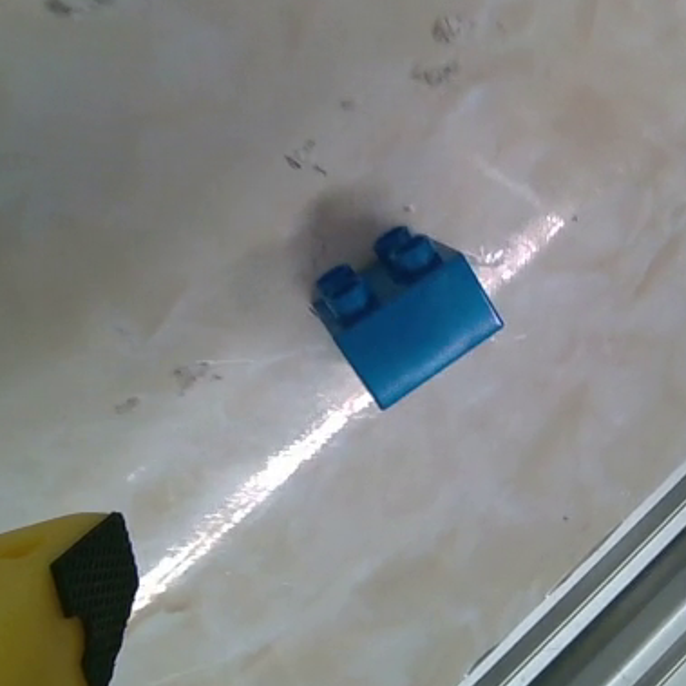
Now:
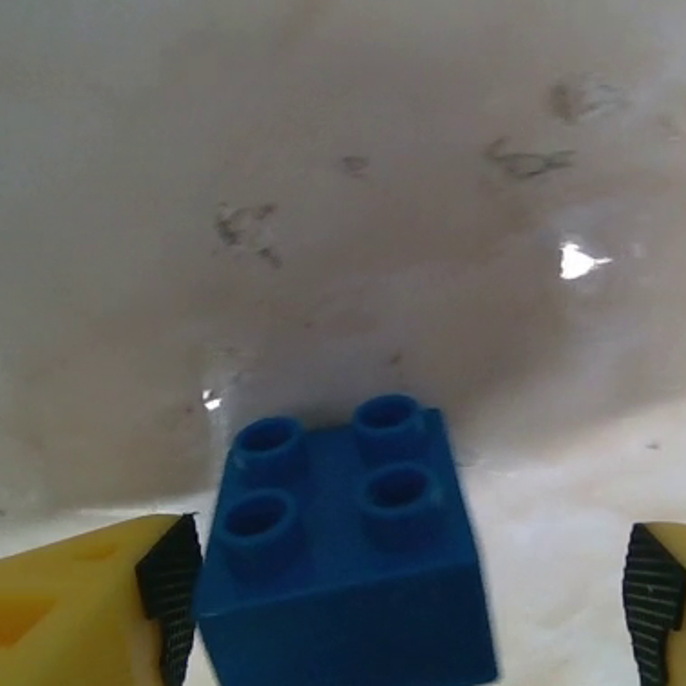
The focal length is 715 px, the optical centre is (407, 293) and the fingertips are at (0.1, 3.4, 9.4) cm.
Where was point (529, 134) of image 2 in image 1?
[430, 57]
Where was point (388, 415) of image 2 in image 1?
[397, 245]
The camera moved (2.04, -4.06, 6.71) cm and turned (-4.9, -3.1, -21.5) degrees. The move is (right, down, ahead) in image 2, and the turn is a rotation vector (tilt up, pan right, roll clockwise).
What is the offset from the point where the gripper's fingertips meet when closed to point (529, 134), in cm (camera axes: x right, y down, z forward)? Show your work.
In image 1: (430, 57)
Lens distortion: small
Without the rotation = (430, 57) rotated by (4.9, 3.1, 21.5) degrees = (569, 20)
Shift in y = 20 - 134 = -114 px
Pixels from centre = 20 - 293 = -273 px
Depth = (focal length * move down - pixels from centre * move ahead) / shift = (715 * (-4.06) - (-273) * 6.71) / (-114) = (-2902.9 - (-1831.83)) / (-114) = -1071.07 / (-114) = 9.4 cm
Right of the camera = (x - centre x) * depth / focal length = (529 - 407) * 9.4 / 715 = 1.6 cm
Down from the camera = (y - centre y) * depth / focal length = (134 - 293) * 9.4 / 715 = -2.1 cm
Offset = (right, down, depth) - fingertips = (1.6, -2.1, 9.4) - (0.1, 3.4, 9.4) = (1.5, -5.5, 0.0) cm
Between the fingers? no
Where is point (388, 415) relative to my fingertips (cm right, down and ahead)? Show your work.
In image 1: (397, 245)
Lens distortion: small
Without the rotation = (397, 245) rotated by (4.9, 3.1, 21.5) degrees = (465, 191)
Shift in y = 191 - 415 = -224 px
Pixels from centre = 191 - 293 = -102 px
Depth = (focal length * move down - pixels from centre * move ahead) / shift = (715 * (-4.06) - (-102) * 6.71) / (-224) = (-2902.9 - (-684.42)) / (-224) = -2218.48 / (-224) = 9.9 cm
Right of the camera = (x - centre x) * depth / focal length = (388 - 407) * 9.9 / 715 = -0.3 cm
Down from the camera = (y - centre y) * depth / focal length = (415 - 293) * 9.9 / 715 = 1.7 cm
Offset = (right, down, depth) - fingertips = (-0.3, 1.7, 9.9) - (0.1, 3.4, 9.4) = (-0.4, -1.7, 0.5) cm
Between the fingers? maybe
